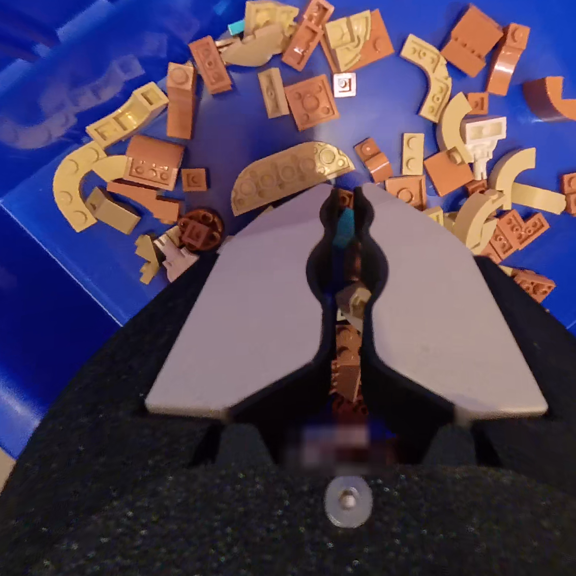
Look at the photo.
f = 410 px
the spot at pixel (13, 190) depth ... 154 mm
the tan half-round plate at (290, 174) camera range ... 149 mm
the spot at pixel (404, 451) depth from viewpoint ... 165 mm
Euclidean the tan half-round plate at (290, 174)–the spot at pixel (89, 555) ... 121 mm
